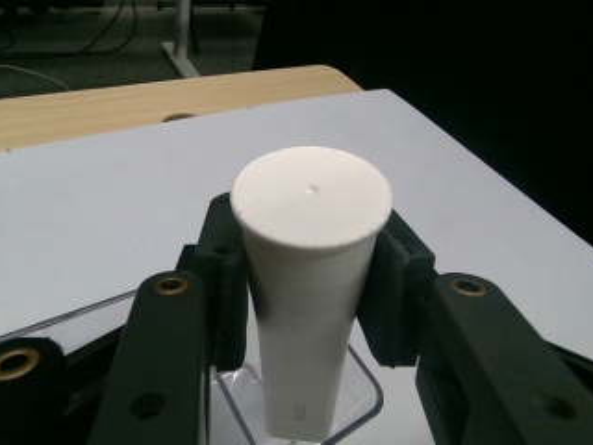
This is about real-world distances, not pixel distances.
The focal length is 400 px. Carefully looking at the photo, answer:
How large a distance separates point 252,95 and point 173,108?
0.094m

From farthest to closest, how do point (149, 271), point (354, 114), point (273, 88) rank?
point (273, 88) → point (354, 114) → point (149, 271)

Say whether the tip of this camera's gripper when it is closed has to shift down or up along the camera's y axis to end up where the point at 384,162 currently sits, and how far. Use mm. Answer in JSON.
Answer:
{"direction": "up", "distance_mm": 57}

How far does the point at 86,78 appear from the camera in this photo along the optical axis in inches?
56.17

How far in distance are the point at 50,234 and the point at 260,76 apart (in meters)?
0.319

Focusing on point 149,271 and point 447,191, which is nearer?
point 149,271

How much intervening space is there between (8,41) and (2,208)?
1668 mm

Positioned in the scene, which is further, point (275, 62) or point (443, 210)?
point (275, 62)

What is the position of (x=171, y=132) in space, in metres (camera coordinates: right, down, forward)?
(-0.104, -0.075, 0.328)

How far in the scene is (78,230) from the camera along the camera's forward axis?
242 millimetres

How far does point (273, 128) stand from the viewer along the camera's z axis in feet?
1.206

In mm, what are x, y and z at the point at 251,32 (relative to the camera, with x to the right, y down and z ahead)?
(-237, -979, 2056)

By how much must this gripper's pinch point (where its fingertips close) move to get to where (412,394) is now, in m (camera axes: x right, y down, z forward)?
(0.062, 0.094, 0.117)

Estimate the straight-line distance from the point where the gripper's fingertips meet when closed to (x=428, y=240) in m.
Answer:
0.229

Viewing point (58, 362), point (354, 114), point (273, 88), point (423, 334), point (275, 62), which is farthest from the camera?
point (275, 62)

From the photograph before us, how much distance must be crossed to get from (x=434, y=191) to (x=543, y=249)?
3.88 inches

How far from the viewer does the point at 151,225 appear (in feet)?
0.851

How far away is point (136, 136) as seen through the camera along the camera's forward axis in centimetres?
31.4

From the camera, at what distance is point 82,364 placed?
66 mm

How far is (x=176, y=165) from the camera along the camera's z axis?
30.3 cm

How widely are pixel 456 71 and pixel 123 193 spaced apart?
77.0cm

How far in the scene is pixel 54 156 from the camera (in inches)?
10.94

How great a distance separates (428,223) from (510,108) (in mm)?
542

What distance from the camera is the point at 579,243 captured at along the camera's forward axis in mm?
362

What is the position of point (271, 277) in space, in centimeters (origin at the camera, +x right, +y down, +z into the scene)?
(-0.5, 1.2, 8.5)

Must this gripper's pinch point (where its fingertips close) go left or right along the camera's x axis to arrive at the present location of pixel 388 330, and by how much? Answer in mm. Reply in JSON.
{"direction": "right", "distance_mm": 17}

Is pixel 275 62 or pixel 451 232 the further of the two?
pixel 275 62
